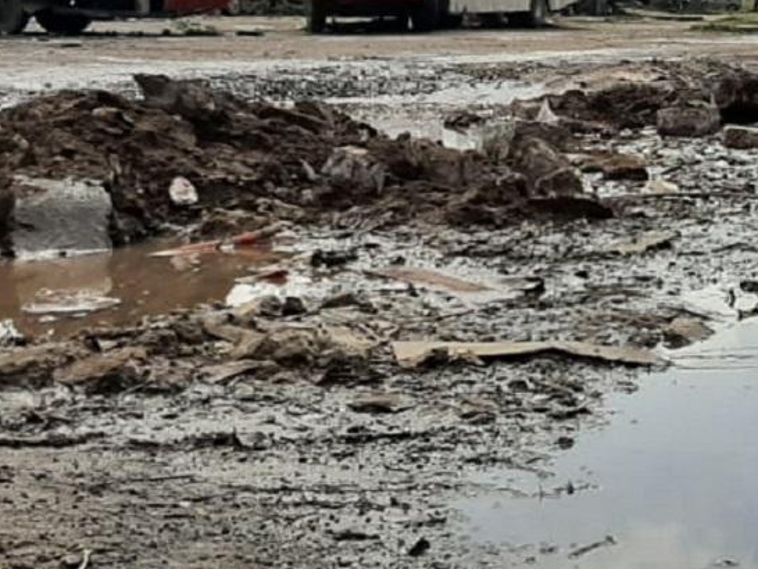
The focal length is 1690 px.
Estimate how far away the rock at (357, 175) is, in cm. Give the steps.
Endpoints: (320, 173), (387, 173)
Actual size ≈ 32.9 cm
Size in pixels = 387 - 320 = 67 px
Depth = focal length · actual size / size in pixels = 1690 · 32.9 / 67 = 829.9 cm
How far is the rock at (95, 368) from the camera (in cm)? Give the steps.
Endpoints: (56, 380), (146, 363)
Actual size ≈ 26.0 cm
Size in pixels = √((146 - 56)² + (380 - 363)²) = 92 px
Depth = focal length · actual size / size in pixels = 1690 · 26.0 / 92 = 477.6 cm
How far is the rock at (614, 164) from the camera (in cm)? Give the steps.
Endpoints: (580, 164), (646, 167)
Actual size ≈ 37.2 cm
Size in pixels = √((646 - 580)² + (167 - 164)²) = 66 px
Depth = focal length · actual size / size in pixels = 1690 · 37.2 / 66 = 952.5 cm
